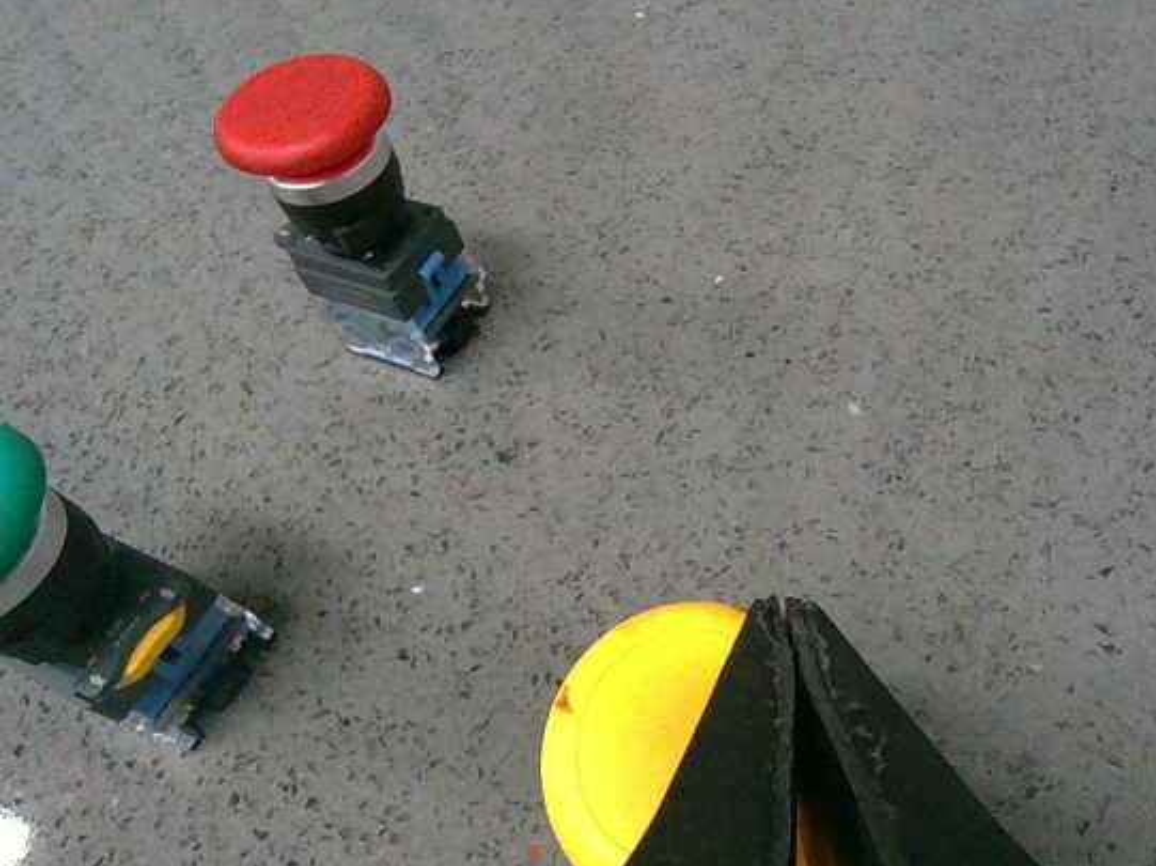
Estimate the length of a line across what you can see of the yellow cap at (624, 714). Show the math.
True size ≈ 3.2 cm
Opposite edges: (562, 850), (676, 604)
Size in pixels = √((676 − 562)² + (850 − 604)²) = 271 px
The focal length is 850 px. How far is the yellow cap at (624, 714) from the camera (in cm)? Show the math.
Distance = focal length × true size / size in pixels = 850 × 3.2 / 271 = 10.0 cm
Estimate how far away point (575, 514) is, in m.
0.21
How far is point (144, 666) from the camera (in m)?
0.16
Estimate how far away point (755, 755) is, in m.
0.07
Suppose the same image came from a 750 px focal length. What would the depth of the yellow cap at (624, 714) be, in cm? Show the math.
Distance = focal length × true size / size in pixels = 750 × 3.2 / 271 = 8.9 cm
